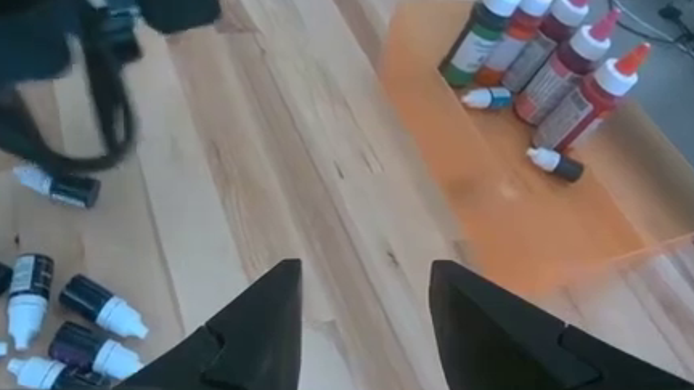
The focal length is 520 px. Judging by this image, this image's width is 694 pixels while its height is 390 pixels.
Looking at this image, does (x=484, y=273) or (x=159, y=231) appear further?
(x=484, y=273)

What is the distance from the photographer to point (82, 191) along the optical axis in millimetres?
304

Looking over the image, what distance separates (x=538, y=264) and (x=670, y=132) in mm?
2231

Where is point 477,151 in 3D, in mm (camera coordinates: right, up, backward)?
(88, 30, -362)

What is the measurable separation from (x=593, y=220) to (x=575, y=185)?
3.6 cm

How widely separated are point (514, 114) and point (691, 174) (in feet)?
0.488

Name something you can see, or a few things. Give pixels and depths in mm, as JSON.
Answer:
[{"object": "scatter", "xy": [121, 318], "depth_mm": 266}]

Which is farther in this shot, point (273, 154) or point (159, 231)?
point (273, 154)

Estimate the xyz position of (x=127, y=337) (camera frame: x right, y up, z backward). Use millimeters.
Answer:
(-118, -77, -275)

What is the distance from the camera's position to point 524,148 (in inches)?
18.80

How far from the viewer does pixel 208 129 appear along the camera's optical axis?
0.374 meters

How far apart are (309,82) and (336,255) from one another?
0.162 metres

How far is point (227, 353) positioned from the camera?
2.59 inches

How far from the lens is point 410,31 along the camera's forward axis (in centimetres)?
41.1

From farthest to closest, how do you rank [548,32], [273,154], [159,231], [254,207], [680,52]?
[680,52] > [548,32] > [273,154] > [254,207] > [159,231]

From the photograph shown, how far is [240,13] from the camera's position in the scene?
45.9 cm

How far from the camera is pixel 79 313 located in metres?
0.265

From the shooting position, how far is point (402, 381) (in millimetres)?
314
